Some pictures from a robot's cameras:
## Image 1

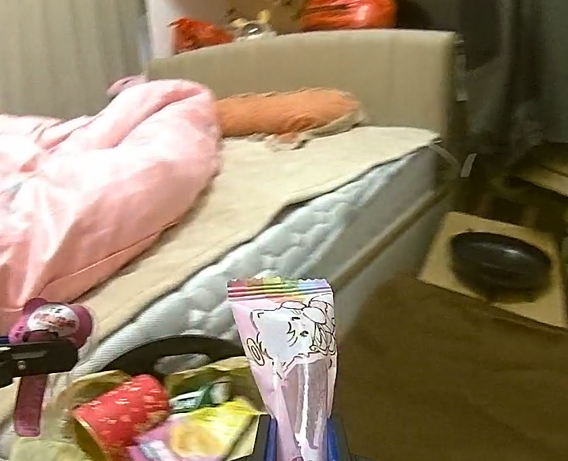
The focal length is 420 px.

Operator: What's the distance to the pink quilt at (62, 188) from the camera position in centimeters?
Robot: 54.0 cm
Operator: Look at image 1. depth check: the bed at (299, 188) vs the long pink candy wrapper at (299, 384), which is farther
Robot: The bed
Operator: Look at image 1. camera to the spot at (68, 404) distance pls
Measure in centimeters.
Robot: 33.7 cm
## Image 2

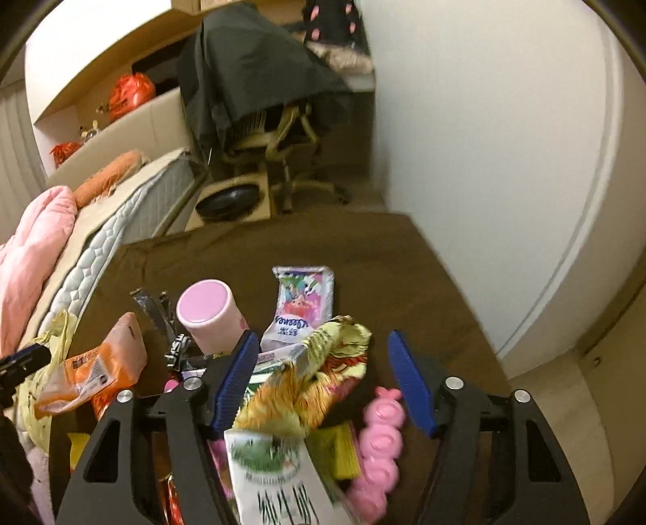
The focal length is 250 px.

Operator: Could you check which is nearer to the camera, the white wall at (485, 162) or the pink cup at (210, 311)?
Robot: The pink cup
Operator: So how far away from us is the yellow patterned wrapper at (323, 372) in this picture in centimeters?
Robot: 14.8 cm
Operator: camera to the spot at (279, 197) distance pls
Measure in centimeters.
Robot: 122.4 cm
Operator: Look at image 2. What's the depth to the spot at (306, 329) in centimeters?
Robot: 21.4 cm
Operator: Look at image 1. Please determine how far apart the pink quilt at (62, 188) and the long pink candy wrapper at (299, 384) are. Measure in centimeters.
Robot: 54.5 cm
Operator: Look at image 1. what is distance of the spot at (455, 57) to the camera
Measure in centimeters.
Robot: 114.3 cm
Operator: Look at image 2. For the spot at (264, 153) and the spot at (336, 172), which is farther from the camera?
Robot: The spot at (336, 172)
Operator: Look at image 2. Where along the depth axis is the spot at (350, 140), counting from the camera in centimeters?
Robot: 143.1 cm
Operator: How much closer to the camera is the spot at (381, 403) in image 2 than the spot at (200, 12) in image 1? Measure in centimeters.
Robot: 194.0 cm
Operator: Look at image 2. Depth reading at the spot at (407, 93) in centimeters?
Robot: 65.3 cm
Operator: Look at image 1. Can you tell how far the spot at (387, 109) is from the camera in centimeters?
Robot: 130.3 cm
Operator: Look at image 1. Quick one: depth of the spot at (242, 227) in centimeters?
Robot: 62.5 cm
